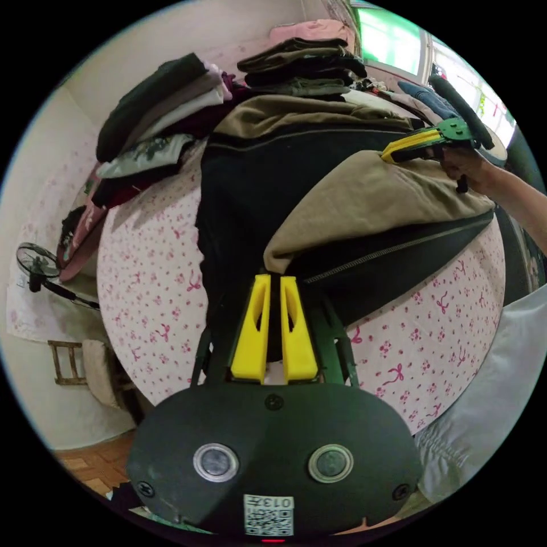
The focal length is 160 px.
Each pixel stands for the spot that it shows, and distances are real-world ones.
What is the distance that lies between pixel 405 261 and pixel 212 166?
38.7 cm

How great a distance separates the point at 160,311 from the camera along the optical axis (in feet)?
0.785

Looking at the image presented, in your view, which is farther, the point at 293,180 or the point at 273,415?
the point at 293,180

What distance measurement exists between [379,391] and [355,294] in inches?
5.89

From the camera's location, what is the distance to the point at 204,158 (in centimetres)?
27.7

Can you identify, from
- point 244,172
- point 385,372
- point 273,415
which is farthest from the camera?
point 244,172

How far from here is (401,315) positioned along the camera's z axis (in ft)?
0.600

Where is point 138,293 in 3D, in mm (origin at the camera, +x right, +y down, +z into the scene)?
(-285, 34, 259)

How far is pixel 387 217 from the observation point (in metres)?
0.184

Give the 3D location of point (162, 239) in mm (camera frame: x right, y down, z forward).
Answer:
(-239, -80, 283)

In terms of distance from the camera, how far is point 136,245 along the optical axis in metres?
0.297

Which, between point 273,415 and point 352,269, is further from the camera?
point 352,269

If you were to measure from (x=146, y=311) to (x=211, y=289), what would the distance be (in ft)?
0.545

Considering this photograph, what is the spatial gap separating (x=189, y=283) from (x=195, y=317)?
5.7cm

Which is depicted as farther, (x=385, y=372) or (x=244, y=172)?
(x=244, y=172)

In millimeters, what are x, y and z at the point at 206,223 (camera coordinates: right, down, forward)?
(-113, -89, 241)

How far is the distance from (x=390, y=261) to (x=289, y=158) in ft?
0.898

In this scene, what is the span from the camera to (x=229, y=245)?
23.0cm

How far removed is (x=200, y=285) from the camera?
23.9 cm

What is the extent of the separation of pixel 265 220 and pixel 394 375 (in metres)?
0.303

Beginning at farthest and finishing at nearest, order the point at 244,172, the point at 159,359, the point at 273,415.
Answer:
1. the point at 244,172
2. the point at 159,359
3. the point at 273,415

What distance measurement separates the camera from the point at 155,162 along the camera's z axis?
265mm

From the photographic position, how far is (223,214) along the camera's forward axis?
0.790 ft
